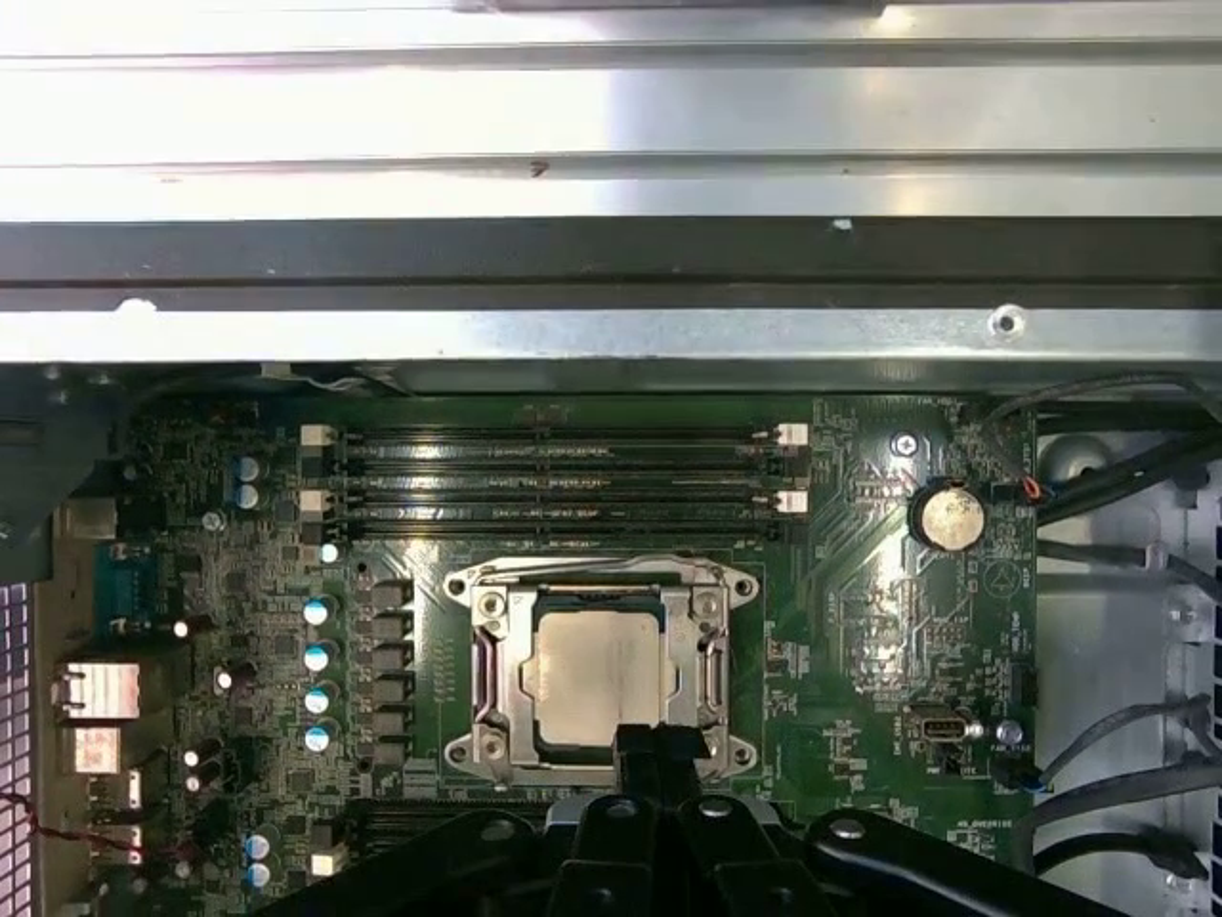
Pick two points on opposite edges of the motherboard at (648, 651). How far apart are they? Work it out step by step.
Real span ≈ 30.8 cm
Endpoints: (71, 656), (1031, 649)
Span in the image = √((1031 - 71)² + (656 - 649)²) = 960 px
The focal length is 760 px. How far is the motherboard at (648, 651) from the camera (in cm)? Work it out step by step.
Distance from the camera = focal length · real span / span in the image = 760 · 30.8 / 960 = 24.4 cm
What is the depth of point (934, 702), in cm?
25.1
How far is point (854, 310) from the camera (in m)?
0.100
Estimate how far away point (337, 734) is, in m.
0.255
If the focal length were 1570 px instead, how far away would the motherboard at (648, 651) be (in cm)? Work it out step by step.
Distance from the camera = focal length · real span / span in the image = 1570 · 30.8 / 960 = 50.4 cm
